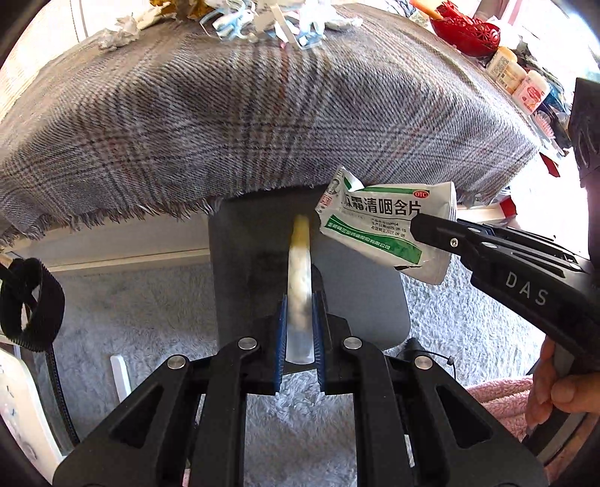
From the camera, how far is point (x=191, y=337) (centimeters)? ~37.9 cm.
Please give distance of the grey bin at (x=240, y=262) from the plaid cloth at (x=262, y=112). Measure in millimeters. ~137 mm.
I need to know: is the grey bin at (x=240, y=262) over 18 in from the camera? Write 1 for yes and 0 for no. 0
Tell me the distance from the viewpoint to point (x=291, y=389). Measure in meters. ~0.373 m.
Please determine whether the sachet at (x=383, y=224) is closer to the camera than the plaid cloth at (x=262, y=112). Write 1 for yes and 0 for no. 0
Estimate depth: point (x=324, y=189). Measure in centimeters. ~25.4 cm.
